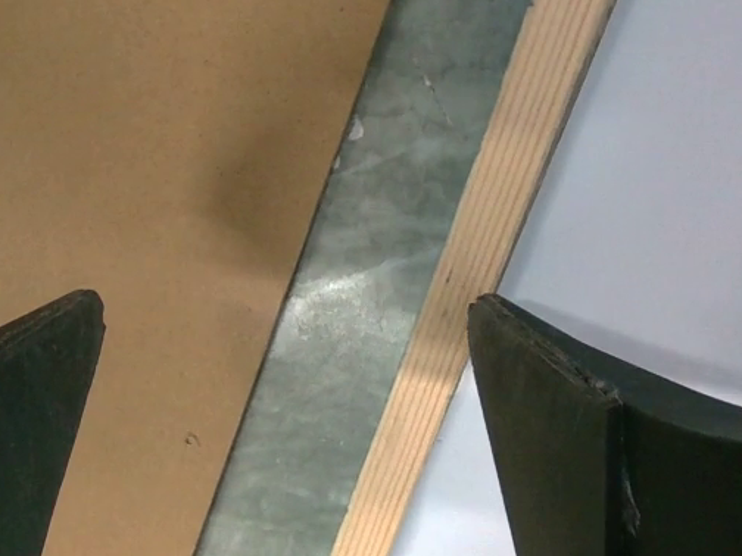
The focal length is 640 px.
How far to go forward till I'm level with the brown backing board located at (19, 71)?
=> 0.082 metres.
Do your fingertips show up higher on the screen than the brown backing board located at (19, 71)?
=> No.
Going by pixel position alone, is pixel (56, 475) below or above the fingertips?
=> Below.
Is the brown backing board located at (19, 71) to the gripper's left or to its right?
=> Left.
